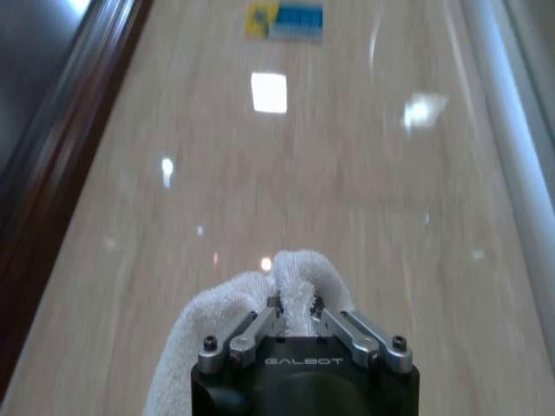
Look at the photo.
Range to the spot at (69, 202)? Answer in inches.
12.5 in.
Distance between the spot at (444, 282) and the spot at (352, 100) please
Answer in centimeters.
20.8 cm.
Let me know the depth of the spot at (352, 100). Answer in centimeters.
38.5 cm.
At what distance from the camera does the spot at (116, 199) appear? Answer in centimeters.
33.2 cm.
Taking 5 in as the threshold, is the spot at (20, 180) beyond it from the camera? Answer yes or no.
Yes.
